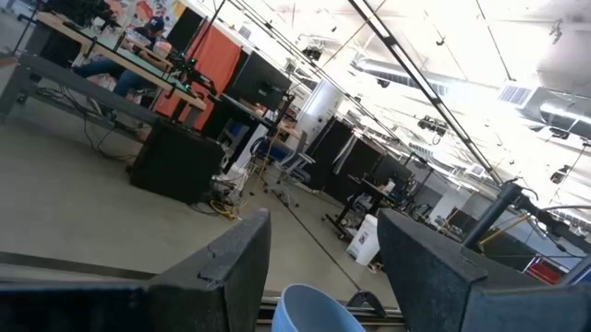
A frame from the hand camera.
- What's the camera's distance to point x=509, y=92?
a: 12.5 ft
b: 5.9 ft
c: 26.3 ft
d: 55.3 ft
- a
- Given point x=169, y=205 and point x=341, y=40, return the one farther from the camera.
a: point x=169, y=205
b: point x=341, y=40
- b
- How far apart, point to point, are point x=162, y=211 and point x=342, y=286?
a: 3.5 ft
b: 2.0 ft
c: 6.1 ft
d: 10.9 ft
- c
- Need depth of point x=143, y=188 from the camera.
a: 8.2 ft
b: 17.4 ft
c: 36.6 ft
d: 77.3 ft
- a
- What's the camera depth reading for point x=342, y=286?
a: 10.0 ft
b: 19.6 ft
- a
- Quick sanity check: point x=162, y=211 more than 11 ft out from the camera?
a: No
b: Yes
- a
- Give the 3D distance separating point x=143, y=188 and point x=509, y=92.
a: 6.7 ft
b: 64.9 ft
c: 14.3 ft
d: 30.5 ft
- c
